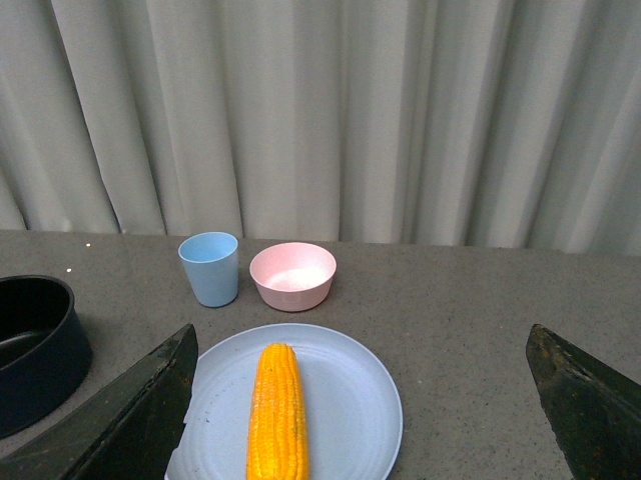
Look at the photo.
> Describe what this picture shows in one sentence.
Two dark gripper fingers reach over a grey-brown surface with a yellow corn cob on a pale plate, a blue cup, a pink bowl and a dark round container, in front of a grey curtain.
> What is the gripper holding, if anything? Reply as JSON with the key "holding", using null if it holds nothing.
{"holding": null}
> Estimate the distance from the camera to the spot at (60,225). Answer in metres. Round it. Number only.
0.74
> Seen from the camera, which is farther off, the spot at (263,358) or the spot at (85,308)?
spot at (85,308)
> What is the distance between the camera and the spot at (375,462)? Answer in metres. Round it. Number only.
0.34
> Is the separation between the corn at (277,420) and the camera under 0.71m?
Yep
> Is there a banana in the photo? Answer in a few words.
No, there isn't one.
